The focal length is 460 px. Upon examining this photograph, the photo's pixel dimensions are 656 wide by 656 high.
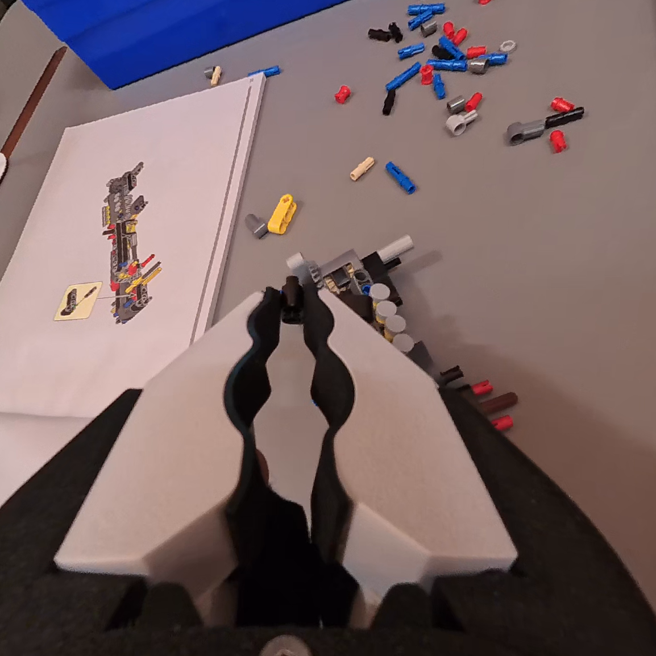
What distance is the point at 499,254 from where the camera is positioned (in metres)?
0.221

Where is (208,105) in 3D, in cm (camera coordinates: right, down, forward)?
(-9.1, -16.4, 34.3)

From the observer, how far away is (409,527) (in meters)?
0.068

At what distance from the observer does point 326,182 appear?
27.6 centimetres

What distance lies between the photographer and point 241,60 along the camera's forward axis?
0.361 m

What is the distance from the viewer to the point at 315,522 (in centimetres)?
18.5

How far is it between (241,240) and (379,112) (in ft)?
0.374

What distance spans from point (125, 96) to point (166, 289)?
0.755 feet

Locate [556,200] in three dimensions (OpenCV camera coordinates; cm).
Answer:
(10.4, -5.8, 22.5)

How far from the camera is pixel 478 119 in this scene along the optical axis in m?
0.262

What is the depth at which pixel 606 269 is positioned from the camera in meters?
0.203

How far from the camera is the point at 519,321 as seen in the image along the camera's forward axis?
204 mm

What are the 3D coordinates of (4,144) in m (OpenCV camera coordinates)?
(-0.317, -0.176, 0.430)

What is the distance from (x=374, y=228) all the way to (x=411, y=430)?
0.585 ft

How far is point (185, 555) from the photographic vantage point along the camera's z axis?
0.204 feet
